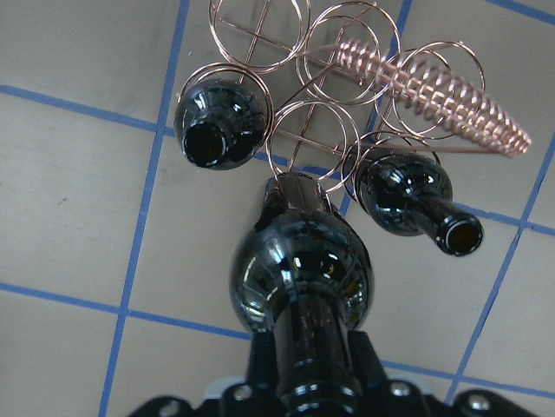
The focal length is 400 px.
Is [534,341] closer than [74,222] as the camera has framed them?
No

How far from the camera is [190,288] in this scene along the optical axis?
1.695 ft

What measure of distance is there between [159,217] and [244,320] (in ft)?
1.075

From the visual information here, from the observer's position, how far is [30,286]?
501 mm

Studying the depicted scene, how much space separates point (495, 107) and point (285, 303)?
11.8cm

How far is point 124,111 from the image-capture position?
0.457 m

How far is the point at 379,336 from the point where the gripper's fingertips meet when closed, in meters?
0.431

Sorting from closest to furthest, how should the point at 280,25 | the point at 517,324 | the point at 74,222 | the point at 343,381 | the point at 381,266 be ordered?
1. the point at 343,381
2. the point at 280,25
3. the point at 74,222
4. the point at 381,266
5. the point at 517,324

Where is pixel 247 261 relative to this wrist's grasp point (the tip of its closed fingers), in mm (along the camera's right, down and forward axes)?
(-28, -33, 34)

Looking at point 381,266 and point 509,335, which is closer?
point 381,266

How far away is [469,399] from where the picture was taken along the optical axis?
0.105m

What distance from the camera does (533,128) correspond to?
19.55 inches

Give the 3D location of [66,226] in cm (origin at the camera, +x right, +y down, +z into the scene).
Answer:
(-26.3, 2.5, 48.6)

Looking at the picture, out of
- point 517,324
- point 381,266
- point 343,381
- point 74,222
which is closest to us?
point 343,381

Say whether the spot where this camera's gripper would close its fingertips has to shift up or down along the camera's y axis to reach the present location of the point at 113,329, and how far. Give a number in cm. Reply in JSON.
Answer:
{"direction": "down", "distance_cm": 10.1}

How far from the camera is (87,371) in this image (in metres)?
0.536

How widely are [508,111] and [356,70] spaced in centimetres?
40.7

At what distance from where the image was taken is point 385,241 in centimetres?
52.0

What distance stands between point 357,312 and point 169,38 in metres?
0.381

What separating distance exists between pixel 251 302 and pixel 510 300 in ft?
1.653

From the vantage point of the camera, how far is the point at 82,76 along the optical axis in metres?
0.445

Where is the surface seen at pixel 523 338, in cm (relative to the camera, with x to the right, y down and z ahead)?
(34.6, 19.0, 57.3)

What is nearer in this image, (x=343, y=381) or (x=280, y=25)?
(x=343, y=381)

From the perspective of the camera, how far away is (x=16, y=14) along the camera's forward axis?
425 millimetres

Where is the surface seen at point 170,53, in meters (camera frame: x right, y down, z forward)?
(-0.125, -0.170, 0.446)

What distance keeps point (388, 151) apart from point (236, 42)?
21.3 cm

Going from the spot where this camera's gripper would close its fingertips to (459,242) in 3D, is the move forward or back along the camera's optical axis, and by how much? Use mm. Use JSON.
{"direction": "forward", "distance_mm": 91}
